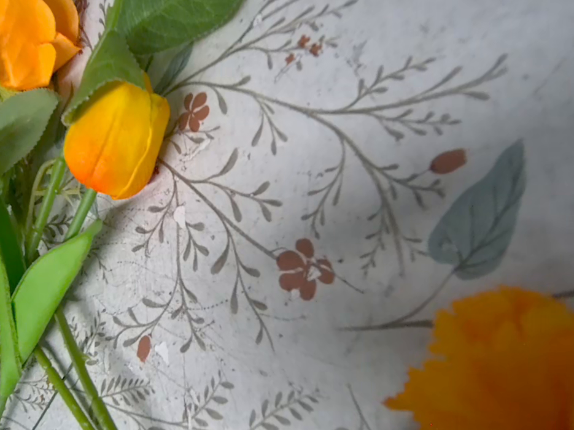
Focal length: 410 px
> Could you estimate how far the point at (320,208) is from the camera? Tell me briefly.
The depth at the point at (320,208) is 0.139 m.
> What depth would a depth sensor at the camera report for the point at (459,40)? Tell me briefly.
The point at (459,40) is at a depth of 0.127 m.
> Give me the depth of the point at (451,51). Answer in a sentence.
In camera coordinates, the point at (451,51) has a depth of 0.127 m.
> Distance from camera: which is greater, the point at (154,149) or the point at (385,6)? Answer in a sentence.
Between the point at (154,149) and the point at (385,6), the one lying at greater depth is the point at (154,149).
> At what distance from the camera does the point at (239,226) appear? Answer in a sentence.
The point at (239,226) has a depth from the camera of 0.152 m.
